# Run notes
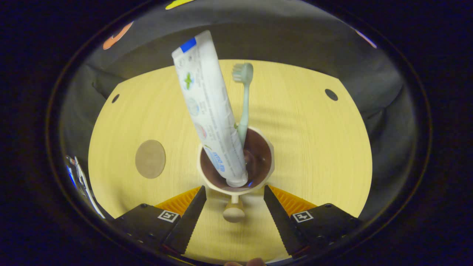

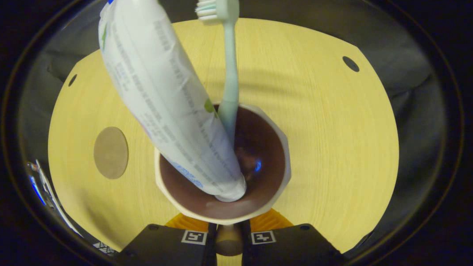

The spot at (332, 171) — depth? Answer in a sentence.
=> The camera is separated from the spot at (332, 171) by 0.172 m.
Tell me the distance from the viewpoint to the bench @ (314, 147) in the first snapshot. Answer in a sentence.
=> Relative to the camera, the bench @ (314, 147) in the first snapshot sits at a depth of 0.213 m.
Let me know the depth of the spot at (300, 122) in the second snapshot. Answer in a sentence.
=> Relative to the camera, the spot at (300, 122) in the second snapshot sits at a depth of 0.183 m.
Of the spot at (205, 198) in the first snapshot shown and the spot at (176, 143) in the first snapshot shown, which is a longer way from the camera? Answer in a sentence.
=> Looking at the spot at (205, 198) in the first snapshot shown and the spot at (176, 143) in the first snapshot shown, the one further back is the spot at (176, 143) in the first snapshot shown.
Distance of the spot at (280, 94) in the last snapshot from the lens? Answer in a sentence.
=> From the lens, the spot at (280, 94) in the last snapshot is about 0.189 m away.
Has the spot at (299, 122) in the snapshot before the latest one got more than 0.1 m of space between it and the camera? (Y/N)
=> Y
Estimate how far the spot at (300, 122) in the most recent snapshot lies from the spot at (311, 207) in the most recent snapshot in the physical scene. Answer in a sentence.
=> The segment joining the spot at (311, 207) in the most recent snapshot and the spot at (300, 122) in the most recent snapshot has a length of 0.145 m.
